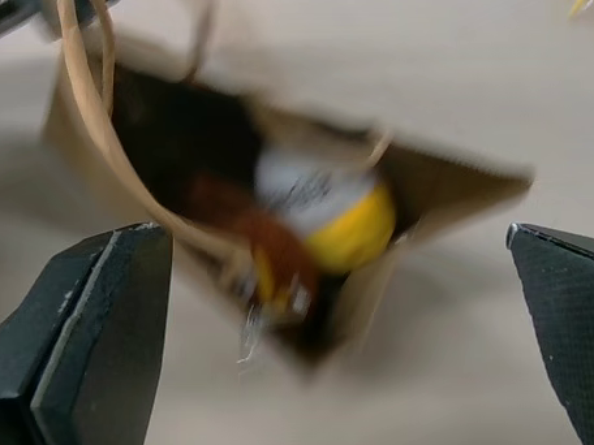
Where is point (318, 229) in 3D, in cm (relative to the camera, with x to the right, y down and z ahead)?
(1.0, 0.3, 25.4)

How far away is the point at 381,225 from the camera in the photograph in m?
0.254

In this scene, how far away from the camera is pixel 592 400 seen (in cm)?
7.8

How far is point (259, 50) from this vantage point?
0.460 metres

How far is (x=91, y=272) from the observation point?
0.071 meters

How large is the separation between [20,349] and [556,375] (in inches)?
3.21

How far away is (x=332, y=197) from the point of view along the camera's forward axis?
255 millimetres

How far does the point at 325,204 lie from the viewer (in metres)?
0.255

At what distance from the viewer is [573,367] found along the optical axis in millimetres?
83

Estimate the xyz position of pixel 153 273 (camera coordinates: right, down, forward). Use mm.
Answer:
(-24, 9, 87)

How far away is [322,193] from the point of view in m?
0.256

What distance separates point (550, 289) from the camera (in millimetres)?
90

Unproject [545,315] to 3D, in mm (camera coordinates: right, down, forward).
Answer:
(44, 16, 92)
